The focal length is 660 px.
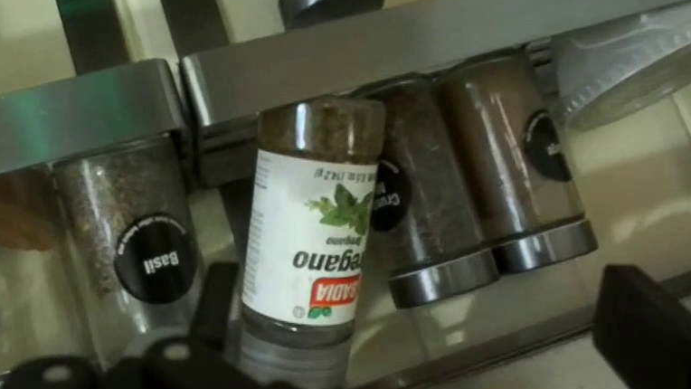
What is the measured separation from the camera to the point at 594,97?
0.847ft

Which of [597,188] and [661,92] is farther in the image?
[597,188]

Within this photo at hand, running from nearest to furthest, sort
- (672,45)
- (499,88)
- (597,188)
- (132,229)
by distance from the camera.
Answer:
(132,229)
(672,45)
(499,88)
(597,188)

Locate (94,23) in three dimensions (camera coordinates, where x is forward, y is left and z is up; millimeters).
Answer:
(297, 114, 78)

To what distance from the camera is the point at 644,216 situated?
327mm

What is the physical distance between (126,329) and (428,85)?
150mm

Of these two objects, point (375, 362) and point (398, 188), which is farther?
point (375, 362)

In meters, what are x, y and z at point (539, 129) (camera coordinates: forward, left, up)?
(0.274, -0.077, 0.026)

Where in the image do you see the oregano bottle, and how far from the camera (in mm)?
(305,237), 223 mm

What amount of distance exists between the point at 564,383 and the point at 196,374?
0.14 meters

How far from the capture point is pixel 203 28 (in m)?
0.30

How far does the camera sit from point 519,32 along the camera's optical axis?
0.782 feet

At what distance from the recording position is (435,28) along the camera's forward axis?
0.761 ft

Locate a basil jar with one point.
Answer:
[151, 251]

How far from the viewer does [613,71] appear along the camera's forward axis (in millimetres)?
252

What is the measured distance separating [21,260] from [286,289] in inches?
3.53

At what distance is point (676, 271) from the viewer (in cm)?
32.3

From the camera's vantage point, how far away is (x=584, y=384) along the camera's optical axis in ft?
0.70

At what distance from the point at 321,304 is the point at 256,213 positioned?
0.130 ft
